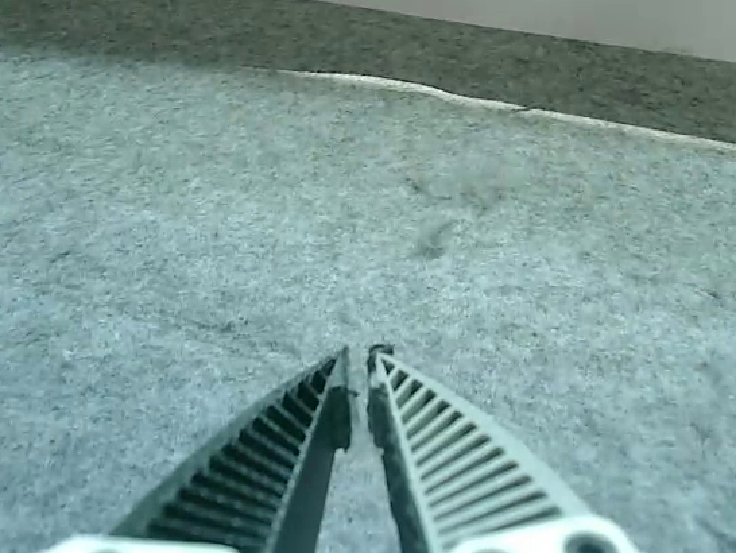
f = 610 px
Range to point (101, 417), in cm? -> approx. 21.6 centimeters
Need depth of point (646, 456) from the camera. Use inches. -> approx. 8.0 inches
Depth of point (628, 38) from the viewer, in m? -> approx. 0.397 meters
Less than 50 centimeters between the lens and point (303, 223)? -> yes
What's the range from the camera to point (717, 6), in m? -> approx. 0.367 meters
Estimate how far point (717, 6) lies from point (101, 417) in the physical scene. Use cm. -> approx. 40.4 centimeters
